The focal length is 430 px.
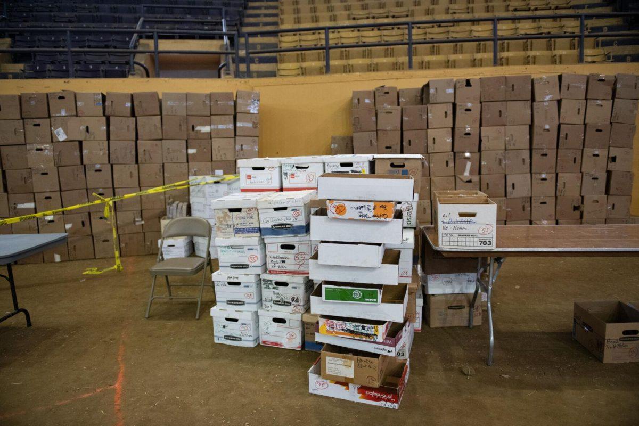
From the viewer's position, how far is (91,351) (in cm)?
315

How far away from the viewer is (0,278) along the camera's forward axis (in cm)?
498

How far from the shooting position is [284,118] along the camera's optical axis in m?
6.30

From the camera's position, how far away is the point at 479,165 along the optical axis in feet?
18.4

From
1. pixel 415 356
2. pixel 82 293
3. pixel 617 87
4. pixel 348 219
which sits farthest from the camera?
pixel 617 87

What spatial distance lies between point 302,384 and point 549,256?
1.66 m

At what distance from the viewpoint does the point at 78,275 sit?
16.5 feet

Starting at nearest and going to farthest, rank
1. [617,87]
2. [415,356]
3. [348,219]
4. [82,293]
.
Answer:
[348,219] < [415,356] < [82,293] < [617,87]

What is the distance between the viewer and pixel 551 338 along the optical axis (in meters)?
3.10

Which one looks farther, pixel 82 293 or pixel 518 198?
pixel 518 198

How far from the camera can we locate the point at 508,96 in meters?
5.45

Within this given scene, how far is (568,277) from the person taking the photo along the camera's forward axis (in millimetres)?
4418

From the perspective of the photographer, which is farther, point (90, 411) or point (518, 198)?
point (518, 198)

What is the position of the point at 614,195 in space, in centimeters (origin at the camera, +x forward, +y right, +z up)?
(562, 382, 23)

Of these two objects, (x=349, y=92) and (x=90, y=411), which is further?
(x=349, y=92)

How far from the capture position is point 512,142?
5.54 m

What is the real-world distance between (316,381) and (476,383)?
0.95m

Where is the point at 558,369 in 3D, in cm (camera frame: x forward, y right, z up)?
(270, 148, -97)

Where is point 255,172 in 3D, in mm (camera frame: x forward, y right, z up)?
(3510, -514, 325)

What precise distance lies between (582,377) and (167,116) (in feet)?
17.0

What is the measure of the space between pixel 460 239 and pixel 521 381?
0.91 meters

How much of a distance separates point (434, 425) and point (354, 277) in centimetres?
84

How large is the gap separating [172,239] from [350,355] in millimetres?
3541
